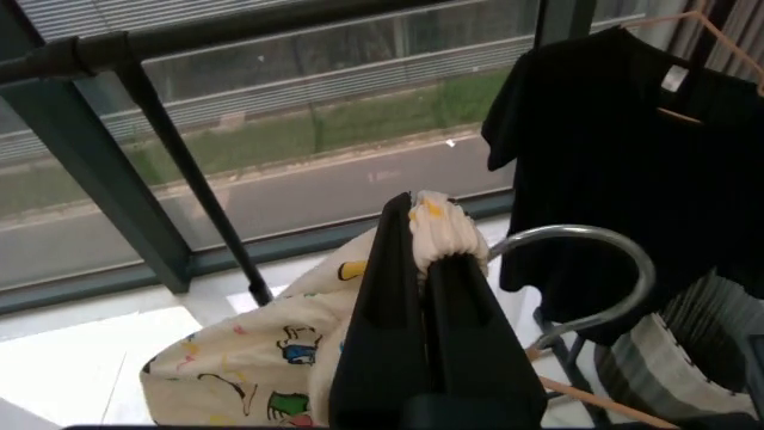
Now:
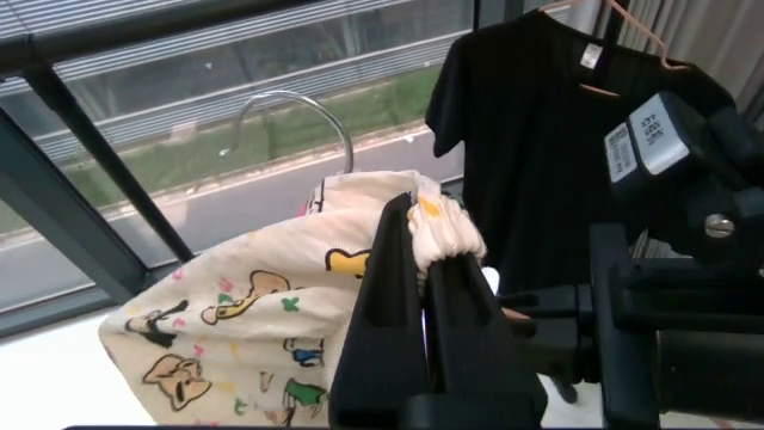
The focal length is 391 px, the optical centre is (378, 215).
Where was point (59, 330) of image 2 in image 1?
[105, 299]
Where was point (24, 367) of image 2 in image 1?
[73, 329]
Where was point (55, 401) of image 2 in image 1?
[98, 365]
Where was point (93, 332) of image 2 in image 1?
[135, 304]
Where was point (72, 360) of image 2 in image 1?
[114, 328]
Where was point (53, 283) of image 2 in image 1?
[103, 255]
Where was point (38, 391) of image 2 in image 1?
[84, 353]
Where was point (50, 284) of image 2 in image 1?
[100, 256]
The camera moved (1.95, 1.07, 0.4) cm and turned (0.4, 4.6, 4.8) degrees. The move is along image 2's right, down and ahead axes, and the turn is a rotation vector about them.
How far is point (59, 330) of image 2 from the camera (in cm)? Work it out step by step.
Same point in image 1: (105, 299)
Lens distortion: small
Corrected for the turn = (105, 299) rotated by (-0.4, -4.6, -4.8) degrees = (64, 333)
Shift in x = 64 - 59 = 5 px, too small to triangulate
Estimated depth: about 166.3 cm
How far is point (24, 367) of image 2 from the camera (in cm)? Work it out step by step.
Same point in image 1: (73, 329)
Lens distortion: small
Corrected for the turn = (73, 329) rotated by (-0.4, -4.6, -4.8) degrees = (30, 368)
Shift in x = 30 - 24 = 6 px, too small to triangulate
Estimated depth: about 155.8 cm
